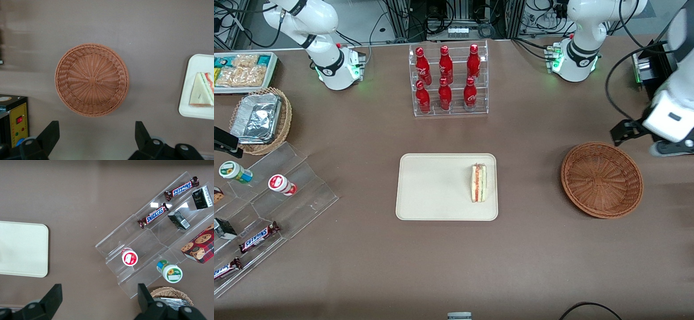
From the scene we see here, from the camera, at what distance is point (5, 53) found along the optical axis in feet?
1.842

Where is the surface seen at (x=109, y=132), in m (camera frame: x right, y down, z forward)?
(0.007, 0.236, 0.601)

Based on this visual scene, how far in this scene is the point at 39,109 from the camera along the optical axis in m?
0.601

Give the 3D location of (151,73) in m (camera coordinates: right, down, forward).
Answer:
(0.184, -0.035, 0.541)

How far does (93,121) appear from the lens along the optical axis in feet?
1.953

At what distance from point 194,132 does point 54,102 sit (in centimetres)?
64.5

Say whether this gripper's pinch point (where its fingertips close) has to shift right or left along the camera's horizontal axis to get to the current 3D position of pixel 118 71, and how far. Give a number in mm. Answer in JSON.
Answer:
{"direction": "right", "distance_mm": 55}

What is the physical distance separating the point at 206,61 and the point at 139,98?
307mm

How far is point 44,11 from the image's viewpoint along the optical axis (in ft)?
1.708

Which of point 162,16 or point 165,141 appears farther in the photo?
point 165,141

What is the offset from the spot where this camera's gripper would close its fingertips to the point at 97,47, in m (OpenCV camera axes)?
(-0.025, -0.181, 0.316)

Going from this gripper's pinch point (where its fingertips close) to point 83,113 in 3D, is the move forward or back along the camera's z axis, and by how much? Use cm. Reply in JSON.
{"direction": "forward", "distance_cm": 37.0}

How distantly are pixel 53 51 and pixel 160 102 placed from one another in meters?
0.512

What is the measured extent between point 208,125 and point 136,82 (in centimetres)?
37.0

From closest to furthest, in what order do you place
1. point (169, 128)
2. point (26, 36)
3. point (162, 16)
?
point (162, 16) < point (26, 36) < point (169, 128)

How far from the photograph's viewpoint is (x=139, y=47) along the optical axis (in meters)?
0.524

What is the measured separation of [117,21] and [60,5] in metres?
0.237

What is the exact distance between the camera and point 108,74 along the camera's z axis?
21.17 inches

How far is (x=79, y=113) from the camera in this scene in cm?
53.1

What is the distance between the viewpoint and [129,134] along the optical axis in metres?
0.597

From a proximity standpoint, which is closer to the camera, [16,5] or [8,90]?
[16,5]

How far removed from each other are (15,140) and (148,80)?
605 mm

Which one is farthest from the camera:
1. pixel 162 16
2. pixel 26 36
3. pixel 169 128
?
pixel 169 128

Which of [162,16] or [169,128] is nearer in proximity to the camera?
[162,16]

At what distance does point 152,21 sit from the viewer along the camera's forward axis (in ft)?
1.653

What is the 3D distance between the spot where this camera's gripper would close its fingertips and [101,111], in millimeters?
380

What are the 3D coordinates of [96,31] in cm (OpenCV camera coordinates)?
(-4.6, -20.5, 52.3)
